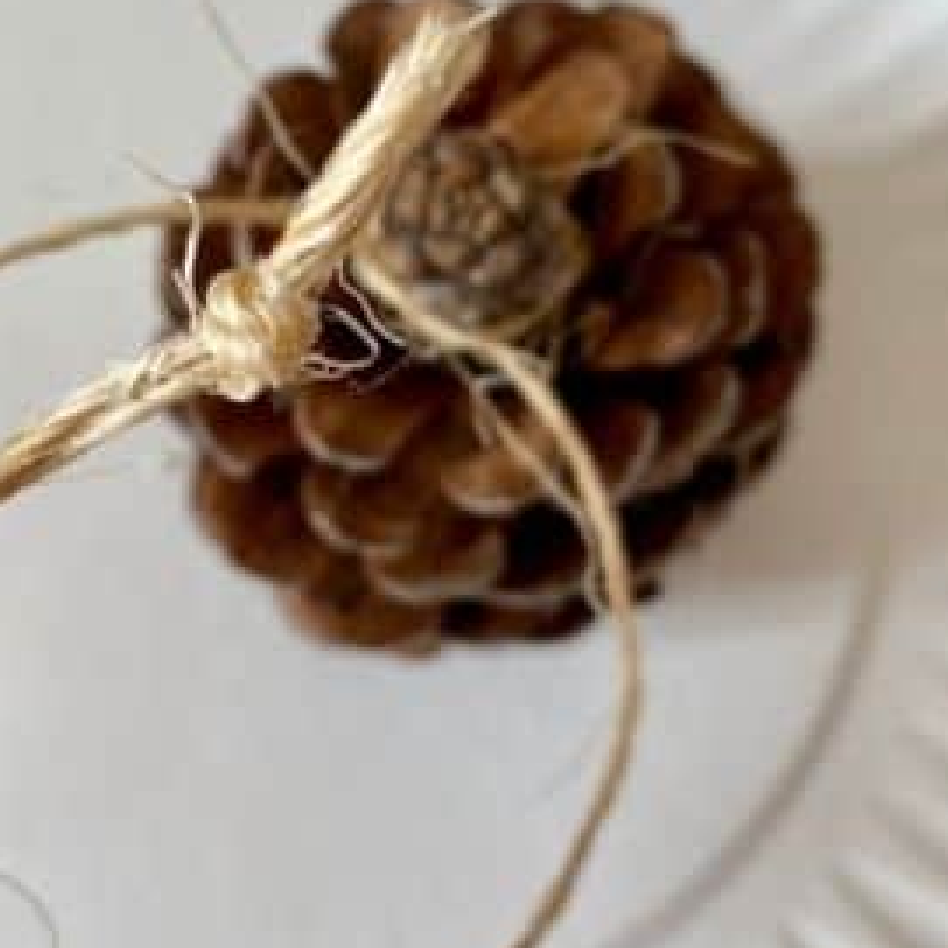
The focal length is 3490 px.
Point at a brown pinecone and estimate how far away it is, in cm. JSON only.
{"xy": [543, 267], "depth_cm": 25.5}
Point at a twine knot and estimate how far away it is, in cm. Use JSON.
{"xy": [253, 334], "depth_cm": 19.8}
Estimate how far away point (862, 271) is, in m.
0.29
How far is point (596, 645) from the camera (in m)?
0.28
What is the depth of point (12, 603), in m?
0.29
